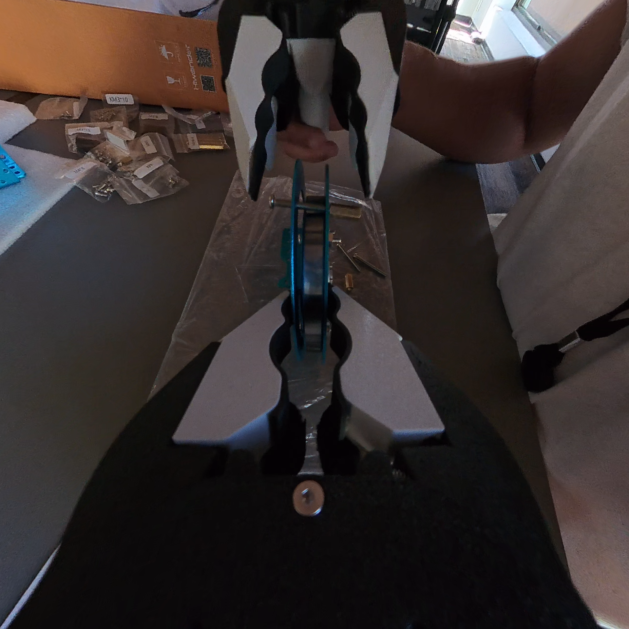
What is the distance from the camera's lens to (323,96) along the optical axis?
19.3cm

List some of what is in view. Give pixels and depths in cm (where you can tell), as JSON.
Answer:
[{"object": "clear plastic sheet", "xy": [238, 258]}, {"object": "dark table", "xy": [102, 306], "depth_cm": 20.1}, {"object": "long orange carton", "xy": [102, 57], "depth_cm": 30.3}, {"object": "blue disc assembly", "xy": [308, 258], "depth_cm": 12.2}, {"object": "long bolt", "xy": [286, 203]}]

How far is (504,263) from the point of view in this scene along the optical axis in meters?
0.270

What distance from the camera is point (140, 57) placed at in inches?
12.03

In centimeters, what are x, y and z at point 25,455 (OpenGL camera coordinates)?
(-16.4, -8.0, -14.9)

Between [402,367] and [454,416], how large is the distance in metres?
0.020

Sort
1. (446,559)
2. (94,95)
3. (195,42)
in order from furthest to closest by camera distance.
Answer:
(94,95) → (195,42) → (446,559)

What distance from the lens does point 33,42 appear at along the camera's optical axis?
288 mm

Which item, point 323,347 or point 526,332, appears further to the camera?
point 526,332

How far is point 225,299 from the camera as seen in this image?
0.218 meters

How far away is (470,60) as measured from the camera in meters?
3.196

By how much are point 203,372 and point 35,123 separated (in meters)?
0.420

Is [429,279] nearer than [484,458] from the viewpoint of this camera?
No

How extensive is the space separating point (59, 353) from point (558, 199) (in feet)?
1.292

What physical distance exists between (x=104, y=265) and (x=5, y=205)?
0.111m

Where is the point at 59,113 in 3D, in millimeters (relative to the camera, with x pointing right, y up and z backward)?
(-300, 237, -311)

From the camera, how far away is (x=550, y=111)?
292mm

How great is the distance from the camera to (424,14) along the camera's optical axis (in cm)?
156.6
